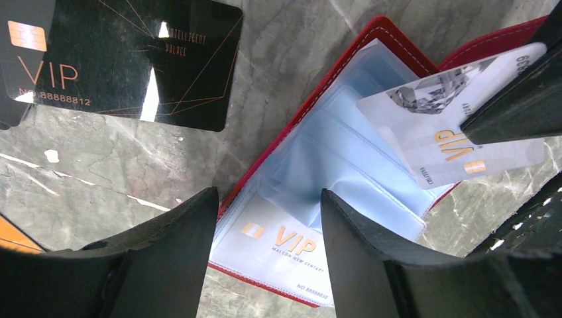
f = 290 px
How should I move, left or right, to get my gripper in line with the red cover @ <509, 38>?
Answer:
right
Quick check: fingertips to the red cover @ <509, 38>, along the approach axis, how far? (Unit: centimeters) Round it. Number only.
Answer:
3
